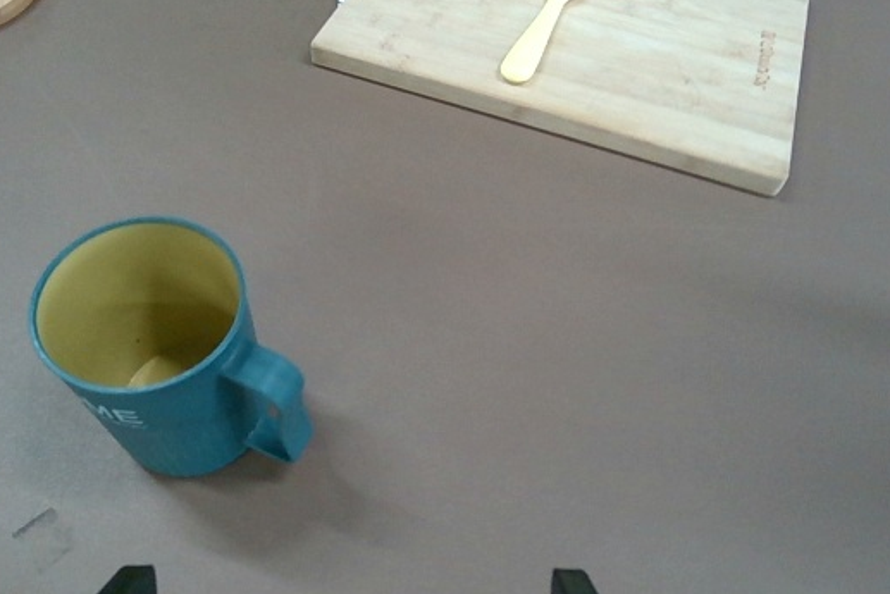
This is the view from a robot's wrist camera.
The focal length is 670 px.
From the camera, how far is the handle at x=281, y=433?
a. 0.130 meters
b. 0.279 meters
b.
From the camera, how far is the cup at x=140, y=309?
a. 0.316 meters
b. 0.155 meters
a.
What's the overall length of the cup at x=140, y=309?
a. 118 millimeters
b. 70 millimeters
a.
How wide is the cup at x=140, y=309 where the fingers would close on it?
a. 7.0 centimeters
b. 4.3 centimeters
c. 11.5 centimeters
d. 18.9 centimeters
a.
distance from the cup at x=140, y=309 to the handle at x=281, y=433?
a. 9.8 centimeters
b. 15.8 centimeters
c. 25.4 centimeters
a.
